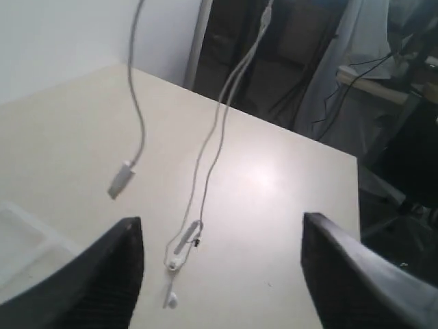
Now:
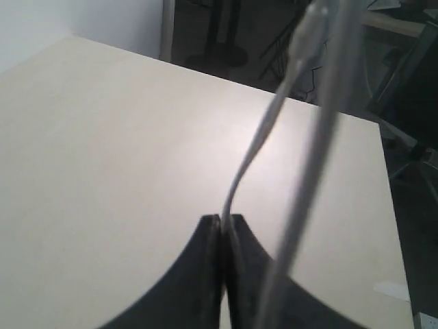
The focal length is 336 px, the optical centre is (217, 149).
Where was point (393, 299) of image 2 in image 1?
hidden
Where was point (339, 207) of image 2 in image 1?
[313, 204]
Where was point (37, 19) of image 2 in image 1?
[99, 47]
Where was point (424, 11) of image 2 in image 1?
[411, 84]
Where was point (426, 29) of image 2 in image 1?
[410, 97]
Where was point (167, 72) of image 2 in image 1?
[190, 98]
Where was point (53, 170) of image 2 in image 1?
[103, 147]
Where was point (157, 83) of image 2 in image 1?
[182, 104]
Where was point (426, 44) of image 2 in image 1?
[409, 109]
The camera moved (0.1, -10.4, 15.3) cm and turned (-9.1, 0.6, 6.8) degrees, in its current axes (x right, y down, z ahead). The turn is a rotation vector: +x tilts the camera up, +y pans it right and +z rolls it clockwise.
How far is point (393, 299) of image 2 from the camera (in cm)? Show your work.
Match in image 1: hidden, so can't triangulate
Depth: about 39.7 cm
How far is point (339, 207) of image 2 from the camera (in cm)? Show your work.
Match in image 1: (313, 204)
Lens distortion: small
Without the rotation = (313, 204) rotated by (9.1, -0.6, -6.8) degrees = (311, 139)
Parallax in y = 139 - 207 = -68 px
Pixels from centre = 139 - 149 = -10 px
Depth = (focal length * move down - pixels from centre * move ahead) / parallax = (336 * (-10.4) - (-10) * 15.3) / (-68) = (-3494.4 - (-153)) / (-68) = -3341.4 / (-68) = 49.1 cm
